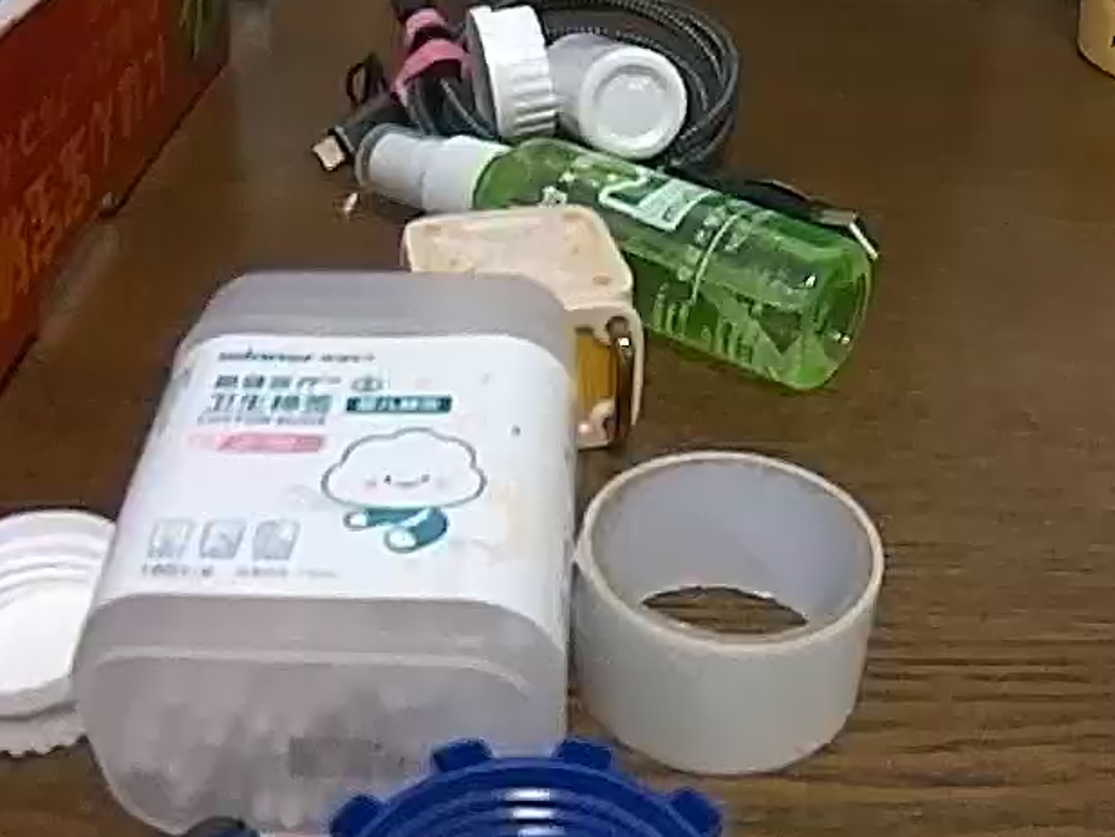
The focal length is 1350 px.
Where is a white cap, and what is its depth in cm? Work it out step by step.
Position in the image: (622, 94)
Edge pixels: (552, 80), (686, 115)
Size in pixels = sqrt((686 - 552)^2 + (115 - 80)^2) = 138 px
Actual size: about 3.6 cm
Distance = focal length * actual size / size in pixels = 1350 * 3.6 / 138 = 35.2 cm
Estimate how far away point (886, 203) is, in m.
0.361
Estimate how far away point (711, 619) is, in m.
0.220
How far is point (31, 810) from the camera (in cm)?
17.6
